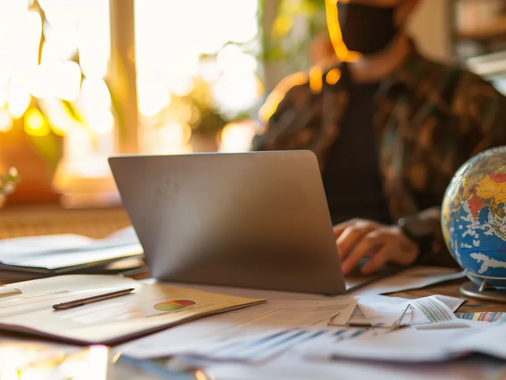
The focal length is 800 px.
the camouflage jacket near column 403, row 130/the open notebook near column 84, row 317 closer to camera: open notebook
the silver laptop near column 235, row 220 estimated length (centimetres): 33
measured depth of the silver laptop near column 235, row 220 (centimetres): 90
